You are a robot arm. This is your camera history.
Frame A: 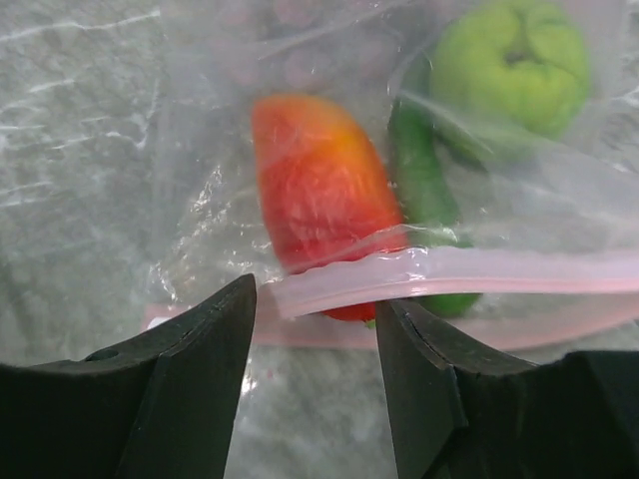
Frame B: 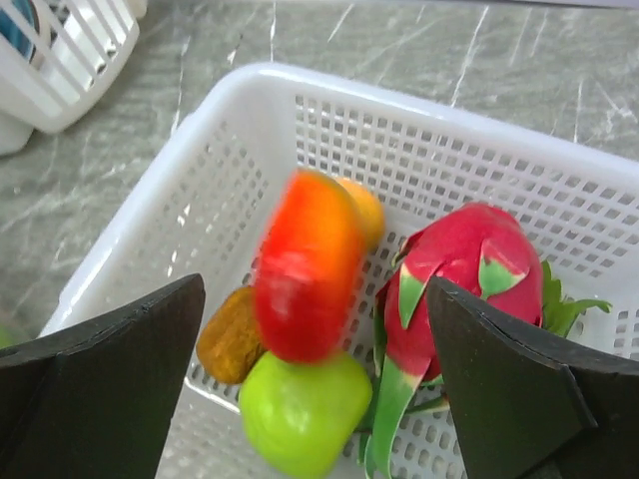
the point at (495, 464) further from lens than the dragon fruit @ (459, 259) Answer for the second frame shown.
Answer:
No
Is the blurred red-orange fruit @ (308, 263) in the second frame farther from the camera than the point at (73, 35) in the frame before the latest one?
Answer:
No
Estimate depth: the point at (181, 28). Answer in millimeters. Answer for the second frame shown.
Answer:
451 mm
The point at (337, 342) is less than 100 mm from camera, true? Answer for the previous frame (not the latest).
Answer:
No
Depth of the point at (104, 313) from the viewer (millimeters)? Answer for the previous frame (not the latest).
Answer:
195 mm
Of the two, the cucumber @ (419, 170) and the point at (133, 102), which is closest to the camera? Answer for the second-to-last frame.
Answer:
The cucumber @ (419, 170)
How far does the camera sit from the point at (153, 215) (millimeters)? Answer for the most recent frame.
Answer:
239 mm
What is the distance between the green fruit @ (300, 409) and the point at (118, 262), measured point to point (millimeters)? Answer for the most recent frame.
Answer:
133 mm
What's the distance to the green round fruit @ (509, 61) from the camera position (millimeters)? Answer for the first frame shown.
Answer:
170 mm
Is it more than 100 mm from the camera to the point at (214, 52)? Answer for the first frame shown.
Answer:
Yes
